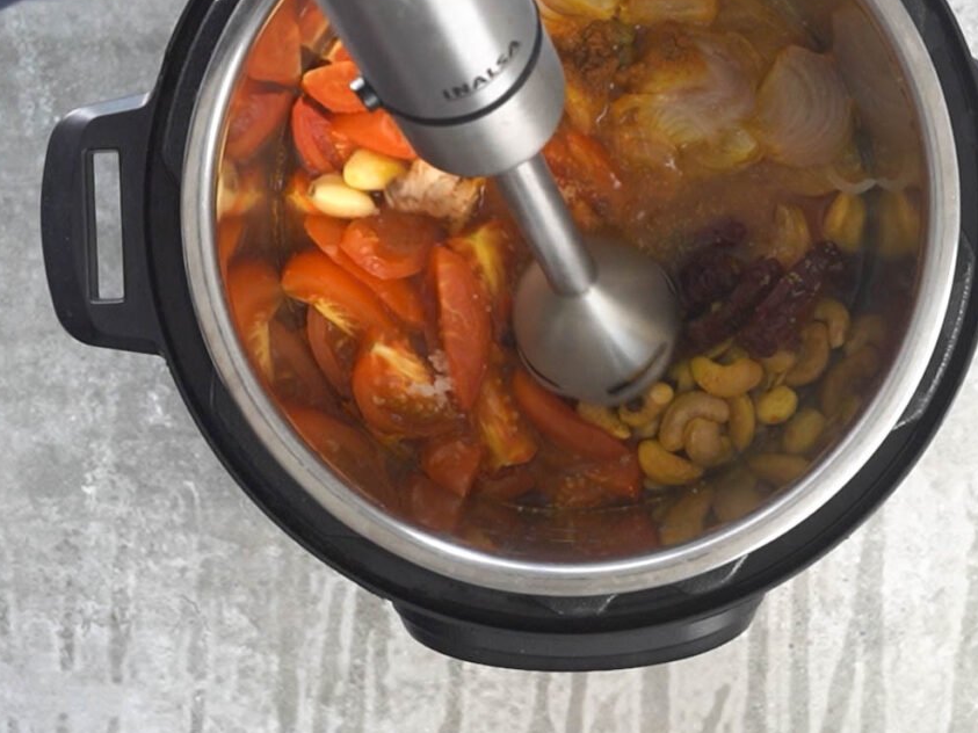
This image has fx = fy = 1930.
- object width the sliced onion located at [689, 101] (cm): 5.2
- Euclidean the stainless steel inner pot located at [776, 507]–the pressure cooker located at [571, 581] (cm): 6.7
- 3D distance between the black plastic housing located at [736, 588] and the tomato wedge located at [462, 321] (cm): 12.6
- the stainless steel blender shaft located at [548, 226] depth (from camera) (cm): 57.7
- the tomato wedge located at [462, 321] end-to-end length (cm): 5.4
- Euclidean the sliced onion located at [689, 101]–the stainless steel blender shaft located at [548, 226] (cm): 10.5
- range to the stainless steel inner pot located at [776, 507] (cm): 58.7
